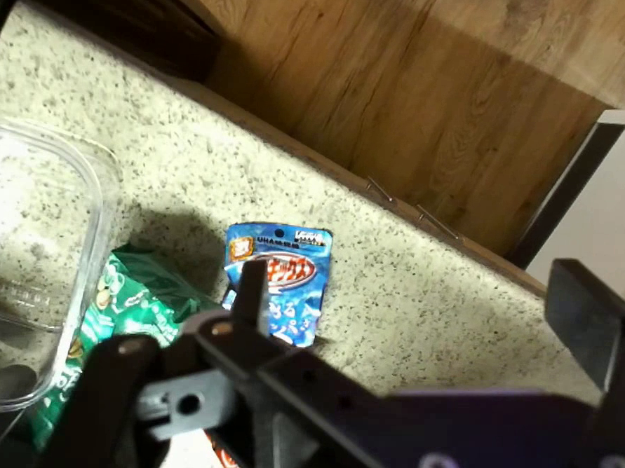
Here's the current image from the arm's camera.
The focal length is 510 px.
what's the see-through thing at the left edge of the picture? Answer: a clear plastic container
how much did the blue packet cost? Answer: can't tell from the photo
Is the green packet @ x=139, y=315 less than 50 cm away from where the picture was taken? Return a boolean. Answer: True
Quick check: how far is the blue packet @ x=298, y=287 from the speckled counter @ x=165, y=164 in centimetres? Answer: 14 cm.
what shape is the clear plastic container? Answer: it looks like a rectangle with rounded corners.
